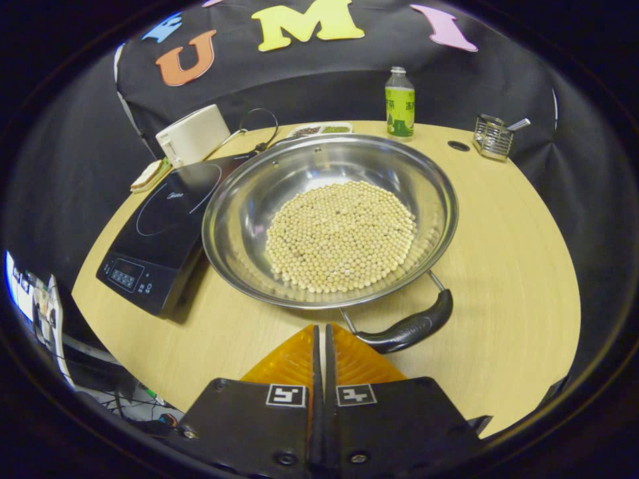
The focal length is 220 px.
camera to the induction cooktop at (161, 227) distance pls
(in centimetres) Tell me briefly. The distance from the camera to the induction cooktop at (161, 227) is 27.1cm.
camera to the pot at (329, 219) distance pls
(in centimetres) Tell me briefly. The distance from the camera to the pot at (329, 219) is 26.9cm.
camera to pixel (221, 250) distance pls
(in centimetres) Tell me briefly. The distance from the camera to pixel (221, 250) is 20.3cm.
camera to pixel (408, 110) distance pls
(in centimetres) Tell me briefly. The distance from the camera to pixel (408, 110) is 34.0cm.
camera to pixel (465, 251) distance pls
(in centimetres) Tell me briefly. The distance from the camera to pixel (465, 251) is 21.6cm.
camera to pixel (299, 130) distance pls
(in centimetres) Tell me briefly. The distance from the camera to pixel (299, 130) is 51.4cm.
